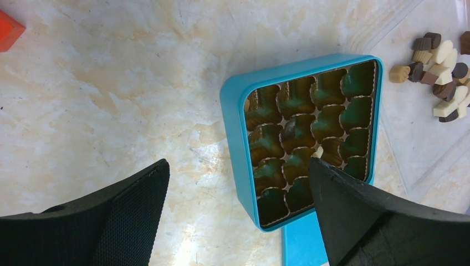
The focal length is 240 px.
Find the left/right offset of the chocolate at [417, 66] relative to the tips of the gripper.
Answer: right by 27 cm
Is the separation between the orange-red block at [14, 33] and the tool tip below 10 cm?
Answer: no
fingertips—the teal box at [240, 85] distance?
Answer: 11 cm
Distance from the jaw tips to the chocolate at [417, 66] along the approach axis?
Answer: 22 cm
